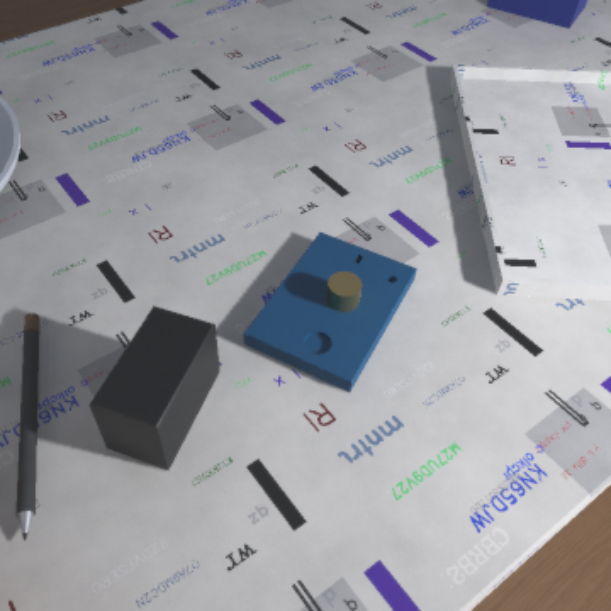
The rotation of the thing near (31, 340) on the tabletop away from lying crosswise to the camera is 76°.
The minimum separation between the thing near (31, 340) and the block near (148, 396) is 37 mm.
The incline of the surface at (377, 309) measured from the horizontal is 0°.
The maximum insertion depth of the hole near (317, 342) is 3 mm.
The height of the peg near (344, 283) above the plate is 15 mm.
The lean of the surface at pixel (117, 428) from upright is 0°.
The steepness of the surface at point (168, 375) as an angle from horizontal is 0°.
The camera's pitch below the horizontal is 49°.
